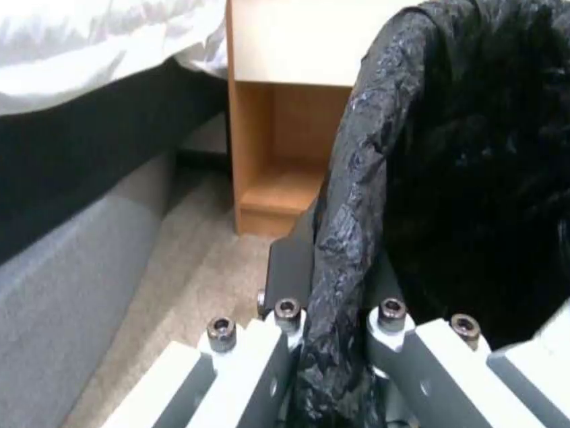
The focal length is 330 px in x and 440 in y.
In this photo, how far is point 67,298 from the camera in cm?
43.3

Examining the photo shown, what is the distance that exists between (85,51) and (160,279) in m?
0.39

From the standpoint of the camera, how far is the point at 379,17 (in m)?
0.59

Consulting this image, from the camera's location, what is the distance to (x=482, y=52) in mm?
159

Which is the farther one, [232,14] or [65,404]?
[232,14]

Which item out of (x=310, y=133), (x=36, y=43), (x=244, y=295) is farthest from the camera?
(x=310, y=133)

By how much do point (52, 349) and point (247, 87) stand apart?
1.738 ft

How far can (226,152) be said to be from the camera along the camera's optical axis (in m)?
1.10

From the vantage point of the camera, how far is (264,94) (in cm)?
89.5

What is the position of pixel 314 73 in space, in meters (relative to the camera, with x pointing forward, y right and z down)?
(0.644, 0.058, -0.204)

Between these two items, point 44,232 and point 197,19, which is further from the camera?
point 197,19

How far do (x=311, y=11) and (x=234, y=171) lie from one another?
0.980 feet

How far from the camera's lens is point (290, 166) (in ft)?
3.14

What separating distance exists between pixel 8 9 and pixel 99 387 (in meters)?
0.37

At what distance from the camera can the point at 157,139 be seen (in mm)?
611

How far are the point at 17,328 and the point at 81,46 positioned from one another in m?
0.24

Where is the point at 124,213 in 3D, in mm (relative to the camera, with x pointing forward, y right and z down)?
(589, -282, -1)

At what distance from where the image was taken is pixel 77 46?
0.35 m

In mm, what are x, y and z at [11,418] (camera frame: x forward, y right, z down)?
(353, -294, 165)

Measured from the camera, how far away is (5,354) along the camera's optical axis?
34.6 cm

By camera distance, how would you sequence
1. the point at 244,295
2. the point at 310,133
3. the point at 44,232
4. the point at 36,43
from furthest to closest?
the point at 310,133
the point at 244,295
the point at 44,232
the point at 36,43

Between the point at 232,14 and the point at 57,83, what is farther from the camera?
the point at 232,14

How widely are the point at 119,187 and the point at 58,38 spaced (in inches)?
10.51
